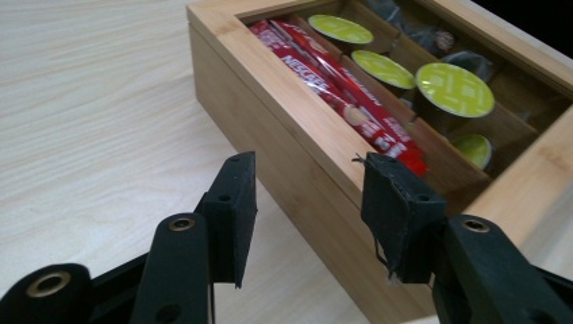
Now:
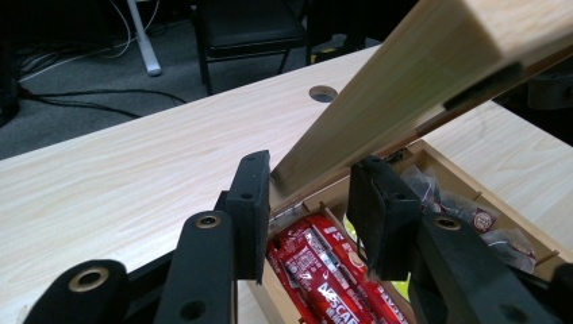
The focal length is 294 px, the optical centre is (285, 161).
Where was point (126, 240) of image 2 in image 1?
[57, 67]
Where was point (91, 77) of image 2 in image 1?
out of view
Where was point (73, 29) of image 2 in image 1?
out of view
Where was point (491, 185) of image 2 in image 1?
hidden
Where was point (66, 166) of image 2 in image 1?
out of view
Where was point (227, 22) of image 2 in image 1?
out of view
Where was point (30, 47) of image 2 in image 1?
out of view
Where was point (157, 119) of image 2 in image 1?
out of view
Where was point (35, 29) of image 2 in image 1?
out of view
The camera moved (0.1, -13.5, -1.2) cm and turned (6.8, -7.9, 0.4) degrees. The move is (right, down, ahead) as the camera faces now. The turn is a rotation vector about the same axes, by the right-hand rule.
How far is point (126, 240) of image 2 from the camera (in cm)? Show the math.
Match in image 1: (57, 67)
Lens distortion: small
With the camera's turn undone = (57, 67) rotated by (-6.8, 7.9, -0.4) degrees = (121, 112)
Parallax in y = 112 - 240 = -128 px
Pixels from centre = 112 - 161 = -49 px
Depth = (focal length · move down - pixels from centre · move ahead) / parallax = (294 · (-13.5) - (-49) · (-1.2)) / (-128) = (-3969 - 58.8) / (-128) = -4027.8 / (-128) = 31.5 cm
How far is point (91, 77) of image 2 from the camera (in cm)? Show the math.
Match in image 1: out of view, so can't triangulate
Depth by eye ≈ 157.6 cm
